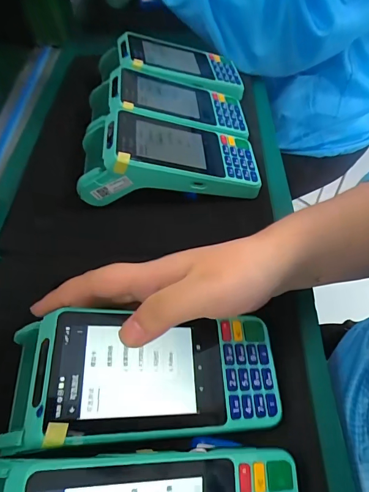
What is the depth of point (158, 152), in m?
0.324
